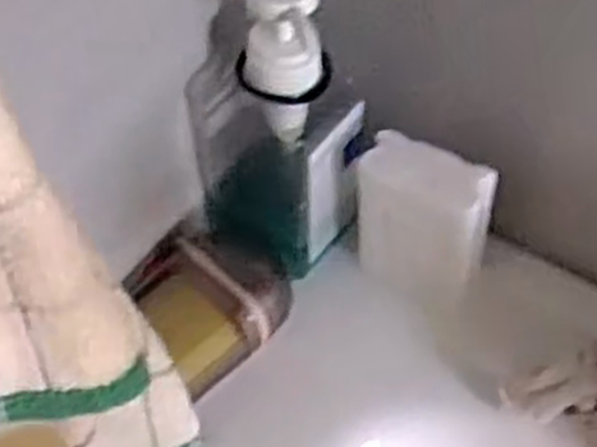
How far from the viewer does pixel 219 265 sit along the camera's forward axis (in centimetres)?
54.8

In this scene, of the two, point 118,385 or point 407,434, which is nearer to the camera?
point 118,385

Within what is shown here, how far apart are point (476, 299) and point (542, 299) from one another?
39 millimetres

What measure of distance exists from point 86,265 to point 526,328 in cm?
30.6

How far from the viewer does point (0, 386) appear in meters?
0.371

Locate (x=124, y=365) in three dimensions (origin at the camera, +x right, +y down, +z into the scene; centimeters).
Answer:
(-6.5, 5.3, 37.3)

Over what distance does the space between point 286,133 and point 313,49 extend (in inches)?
2.13

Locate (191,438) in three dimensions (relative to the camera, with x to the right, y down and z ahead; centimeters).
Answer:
(-5.4, 10.9, 50.4)

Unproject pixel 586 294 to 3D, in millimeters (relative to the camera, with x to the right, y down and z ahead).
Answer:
(166, 41, 570)

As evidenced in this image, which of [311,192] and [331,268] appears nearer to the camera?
[311,192]

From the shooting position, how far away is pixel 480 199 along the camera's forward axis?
1.612ft

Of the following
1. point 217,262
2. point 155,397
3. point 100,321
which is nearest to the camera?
point 100,321

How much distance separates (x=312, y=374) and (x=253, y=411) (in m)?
0.041

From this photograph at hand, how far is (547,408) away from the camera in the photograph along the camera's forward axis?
1.660 feet

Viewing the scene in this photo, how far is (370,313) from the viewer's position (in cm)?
58.8

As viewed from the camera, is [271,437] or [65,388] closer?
[65,388]

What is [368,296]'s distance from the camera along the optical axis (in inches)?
23.07

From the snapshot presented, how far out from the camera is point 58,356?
36.1cm

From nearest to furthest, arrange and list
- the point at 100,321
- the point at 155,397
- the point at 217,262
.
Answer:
1. the point at 100,321
2. the point at 155,397
3. the point at 217,262

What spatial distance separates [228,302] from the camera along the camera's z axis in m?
0.528

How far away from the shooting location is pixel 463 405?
586 mm

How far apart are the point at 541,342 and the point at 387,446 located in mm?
108

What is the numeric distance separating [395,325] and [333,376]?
48mm
